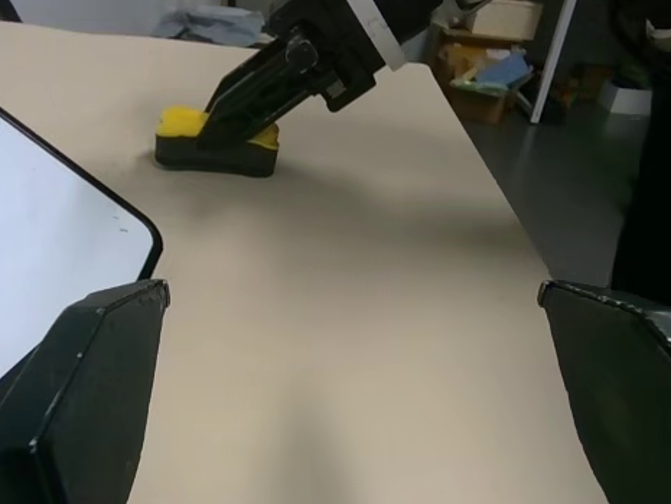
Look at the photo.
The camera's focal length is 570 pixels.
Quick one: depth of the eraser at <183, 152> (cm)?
It's roughly 31.8 cm from the lens.
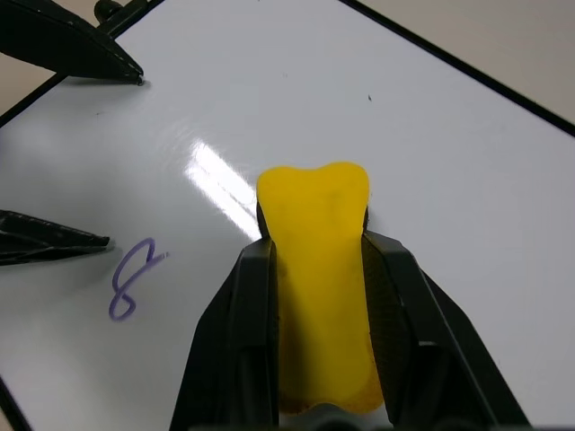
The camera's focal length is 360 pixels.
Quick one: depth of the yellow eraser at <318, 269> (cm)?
It's roughly 9.6 cm from the lens.
